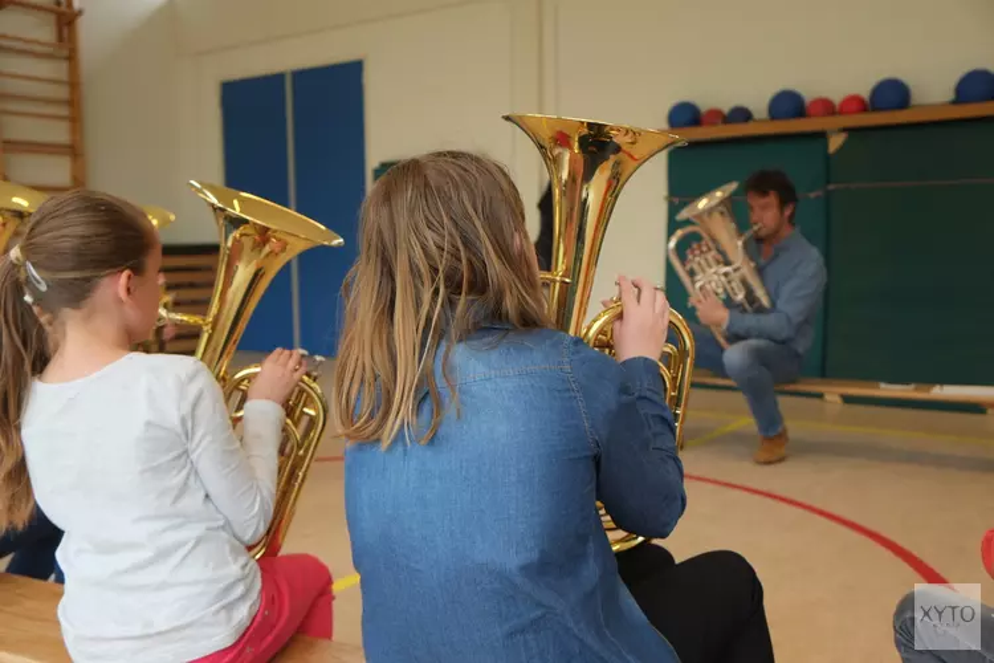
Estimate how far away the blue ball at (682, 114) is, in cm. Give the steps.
Edge pixels: (667, 114), (701, 114)
Physical size ≈ 23.5 cm
Size in the image = 701 - 667 = 34 px
Focal length ≈ 850 px
Distance from the camera = focal length · physical size / size in the image = 850 · 23.5 / 34 = 587.5 cm
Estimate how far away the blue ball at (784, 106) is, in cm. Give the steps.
Edge pixels: (767, 104), (805, 104)
Physical size ≈ 24.1 cm
Size in the image = 805 - 767 = 38 px
Distance from the camera = focal length · physical size / size in the image = 850 · 24.1 / 38 = 539.1 cm
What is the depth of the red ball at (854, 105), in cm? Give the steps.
Edge pixels: (837, 106), (867, 102)
Physical size ≈ 18.5 cm
Size in the image = √((867 - 837)² + (106 - 102)²) = 30 px
Distance from the camera = focal length · physical size / size in the image = 850 · 18.5 / 30 = 524.2 cm
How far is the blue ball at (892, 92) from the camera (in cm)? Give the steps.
Edge pixels: (868, 95), (911, 95)
Physical size ≈ 25.3 cm
Size in the image = 911 - 868 = 43 px
Distance from the camera = focal length · physical size / size in the image = 850 · 25.3 / 43 = 500.1 cm
